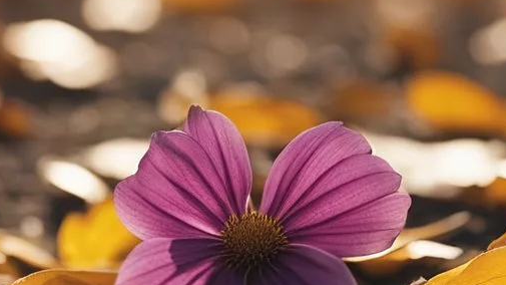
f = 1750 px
<question>Can you tell if the surface at (496, 202) is closer to the camera than the pink flower?
(A) No
(B) Yes</question>
<answer>A</answer>
<question>The flower petal at (336, 193) is how far from the camera?
(A) 6 cm
(B) 11 cm
(C) 31 cm
(D) 18 cm</question>
<answer>C</answer>
<question>Tell me if the surface at (207, 125) is beyond 70 cm from the camera.
(A) Yes
(B) No</question>
<answer>B</answer>
<question>What depth would a depth sensor at the camera report for the surface at (223, 172)?
(A) 31 cm
(B) 21 cm</question>
<answer>A</answer>
<question>Estimate depth: the surface at (304, 225).
(A) 31 cm
(B) 19 cm</question>
<answer>A</answer>
<question>How far does the surface at (223, 172) sit from the surface at (496, 202)?
(A) 10 cm
(B) 5 cm</question>
<answer>A</answer>
